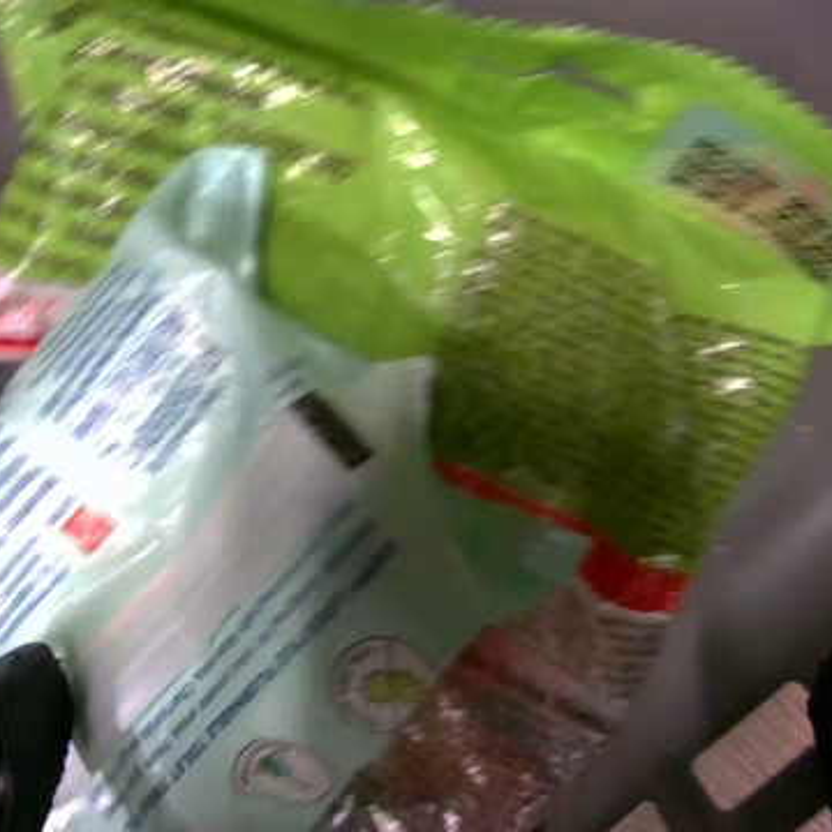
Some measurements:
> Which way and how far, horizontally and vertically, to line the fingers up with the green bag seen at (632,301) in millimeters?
26 millimeters to the right and 41 millimeters up
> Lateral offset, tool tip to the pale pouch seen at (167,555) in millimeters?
33 millimeters to the left
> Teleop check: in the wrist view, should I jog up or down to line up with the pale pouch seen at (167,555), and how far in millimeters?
17 millimeters up
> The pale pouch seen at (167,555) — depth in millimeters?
91 millimeters
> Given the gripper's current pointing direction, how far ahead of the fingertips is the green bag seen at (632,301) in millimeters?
28 millimeters
